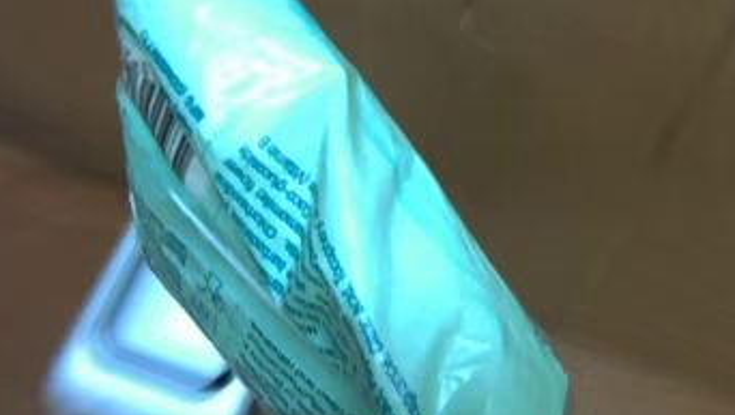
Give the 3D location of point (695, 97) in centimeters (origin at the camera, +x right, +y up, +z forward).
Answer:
(13.3, 4.5, 26.6)

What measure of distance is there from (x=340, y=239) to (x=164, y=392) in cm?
30.5

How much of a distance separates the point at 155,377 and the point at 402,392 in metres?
0.309

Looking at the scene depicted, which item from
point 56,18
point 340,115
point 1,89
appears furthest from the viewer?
point 1,89

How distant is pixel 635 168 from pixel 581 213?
47 millimetres

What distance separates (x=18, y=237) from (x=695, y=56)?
1.360 feet

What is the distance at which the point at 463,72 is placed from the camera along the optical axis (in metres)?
0.306

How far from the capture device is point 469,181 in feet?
1.198

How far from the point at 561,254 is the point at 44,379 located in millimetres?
299

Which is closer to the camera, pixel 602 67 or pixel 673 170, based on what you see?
pixel 602 67

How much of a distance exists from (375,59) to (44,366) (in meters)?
0.264

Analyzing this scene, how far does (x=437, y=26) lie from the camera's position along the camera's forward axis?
292 mm

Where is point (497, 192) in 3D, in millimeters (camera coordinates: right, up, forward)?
(70, 8, 364)

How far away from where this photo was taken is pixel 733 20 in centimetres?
23.4

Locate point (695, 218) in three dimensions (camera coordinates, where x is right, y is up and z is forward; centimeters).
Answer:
(16.0, -0.5, 32.0)

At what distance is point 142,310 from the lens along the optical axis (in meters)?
0.369

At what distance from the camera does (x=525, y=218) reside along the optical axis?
37.1 cm

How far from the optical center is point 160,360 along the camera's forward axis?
1.181 ft

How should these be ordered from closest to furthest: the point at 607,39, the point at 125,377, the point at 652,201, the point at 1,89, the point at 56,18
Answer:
the point at 607,39 → the point at 652,201 → the point at 125,377 → the point at 56,18 → the point at 1,89

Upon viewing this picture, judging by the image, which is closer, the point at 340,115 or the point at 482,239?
the point at 340,115

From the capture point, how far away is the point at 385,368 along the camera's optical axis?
7.4 cm

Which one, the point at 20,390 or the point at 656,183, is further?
the point at 20,390

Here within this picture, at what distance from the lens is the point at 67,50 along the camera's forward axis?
0.421 metres
